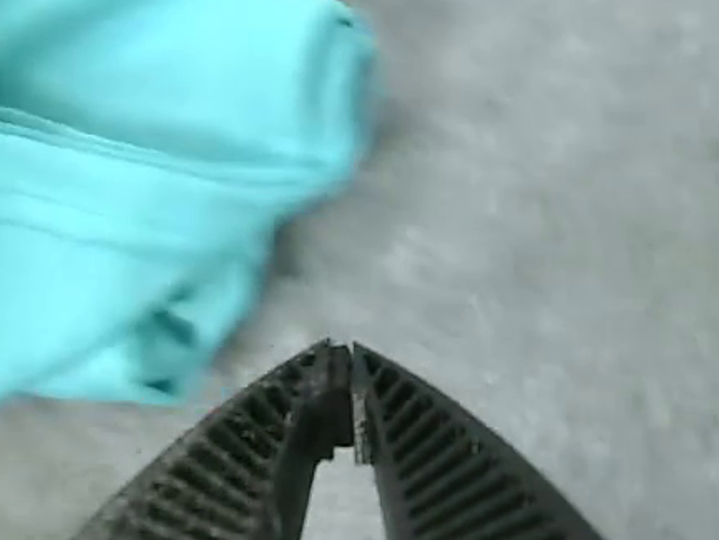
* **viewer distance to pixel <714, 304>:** 217 mm
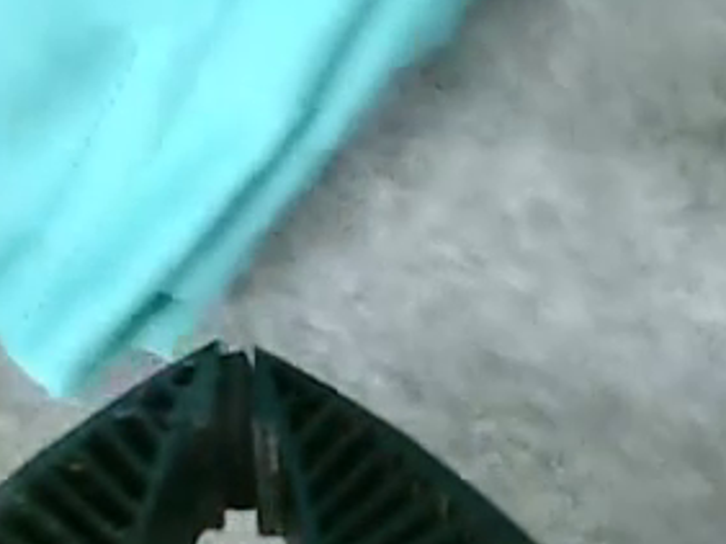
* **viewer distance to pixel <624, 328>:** 164 mm
